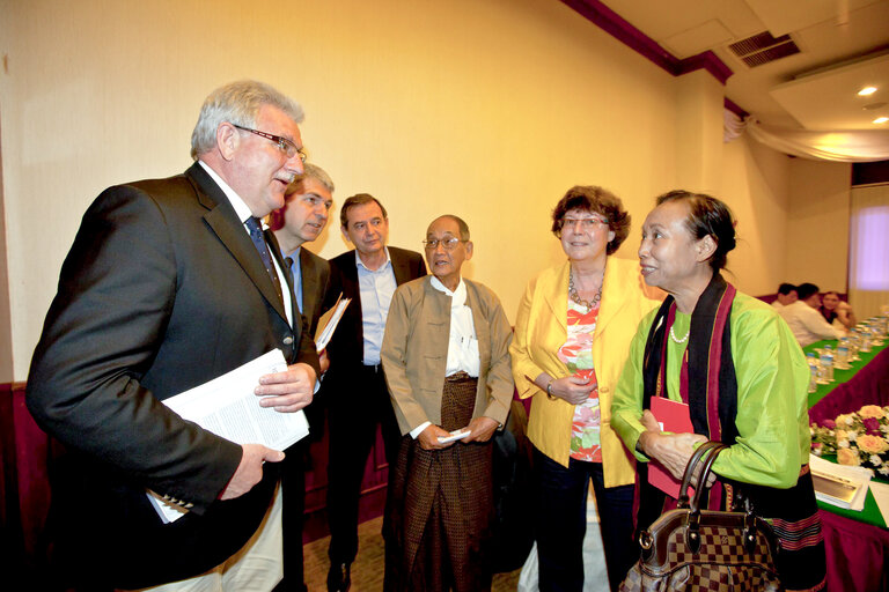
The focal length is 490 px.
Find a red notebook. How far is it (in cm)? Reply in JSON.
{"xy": [676, 426], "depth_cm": 93.5}
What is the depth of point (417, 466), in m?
1.314
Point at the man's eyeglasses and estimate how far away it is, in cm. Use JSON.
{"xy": [279, 141], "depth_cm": 88.6}
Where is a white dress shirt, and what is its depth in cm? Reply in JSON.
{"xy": [457, 339], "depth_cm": 136.0}
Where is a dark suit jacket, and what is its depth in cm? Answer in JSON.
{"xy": [310, 316], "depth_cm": 133.2}
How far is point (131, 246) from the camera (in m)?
0.687
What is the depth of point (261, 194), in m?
0.884
